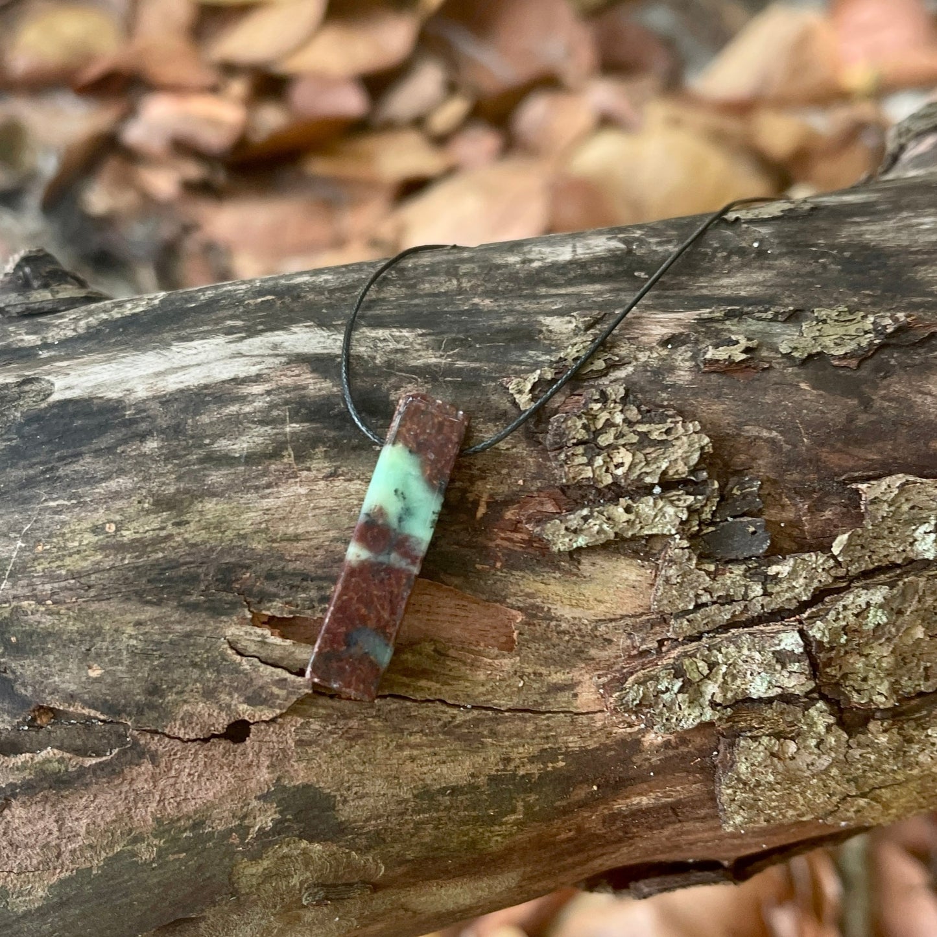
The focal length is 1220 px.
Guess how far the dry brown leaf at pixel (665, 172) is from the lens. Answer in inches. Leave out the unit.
16.2

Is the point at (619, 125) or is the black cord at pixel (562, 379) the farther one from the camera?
point at (619, 125)

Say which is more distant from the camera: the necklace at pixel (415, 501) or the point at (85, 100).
point at (85, 100)

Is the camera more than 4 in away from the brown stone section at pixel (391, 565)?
Yep.

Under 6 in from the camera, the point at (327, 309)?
Nope.

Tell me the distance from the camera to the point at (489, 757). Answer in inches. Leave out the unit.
7.6

